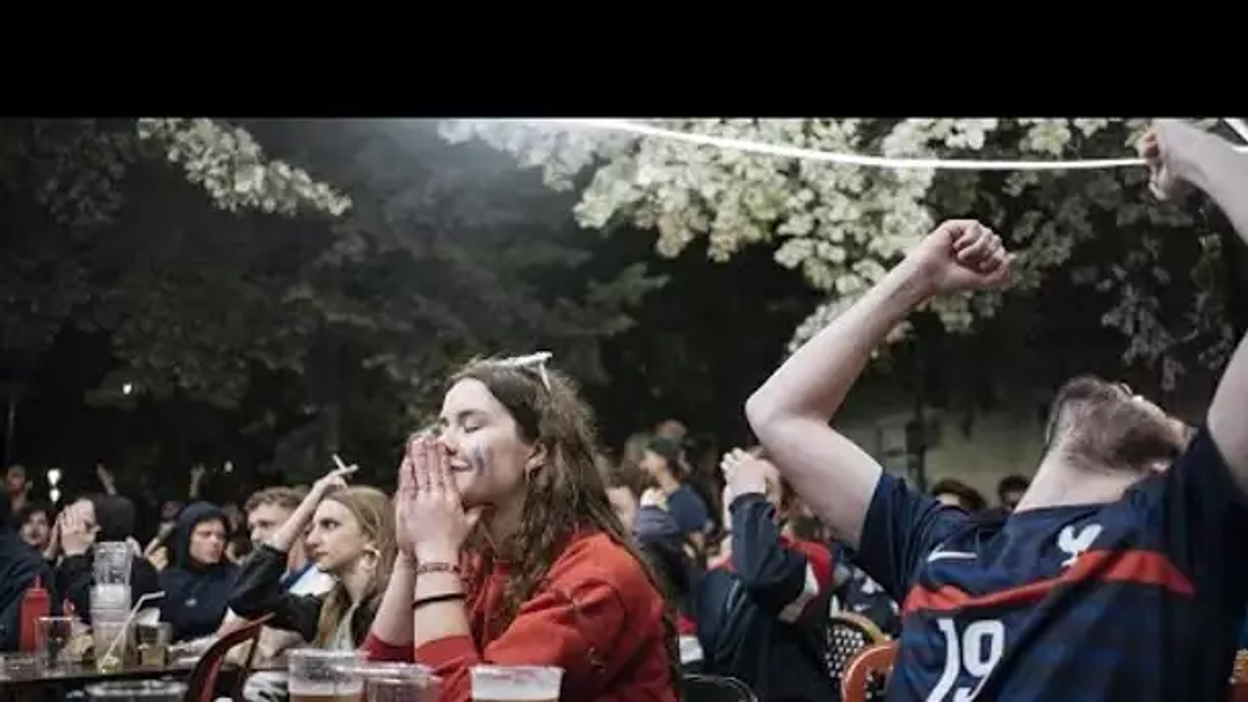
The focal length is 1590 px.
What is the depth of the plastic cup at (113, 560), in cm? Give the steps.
Opposite edges: (113, 541), (113, 584)
Real span: about 9.2 cm
Span in pixels = 584 - 541 = 43 px
Distance = focal length * real span / span in pixels = 1590 * 9.2 / 43 = 340.2 cm
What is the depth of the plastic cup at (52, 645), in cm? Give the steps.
Opposite edges: (55, 615), (55, 668)
Real span: about 10.3 cm
Span in pixels = 668 - 615 = 53 px
Distance = focal length * real span / span in pixels = 1590 * 10.3 / 53 = 309.0 cm
